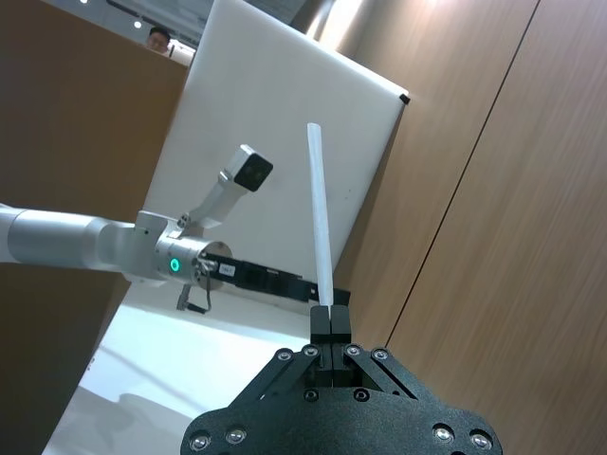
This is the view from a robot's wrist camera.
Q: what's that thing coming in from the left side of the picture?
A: a silvery-white robot arm
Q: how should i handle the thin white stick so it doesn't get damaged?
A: hold it gently and avoid bending it or squeezing it too hard.
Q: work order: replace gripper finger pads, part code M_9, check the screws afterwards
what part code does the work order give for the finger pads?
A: the part code is M_9.
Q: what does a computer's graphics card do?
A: it processes and draws the images that get shown on the screen.
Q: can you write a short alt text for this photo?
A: a robot arm and a black gripper meet at a thin white stick in front of a white panel and wood-look walls.
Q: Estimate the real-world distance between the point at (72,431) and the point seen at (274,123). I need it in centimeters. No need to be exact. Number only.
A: 69
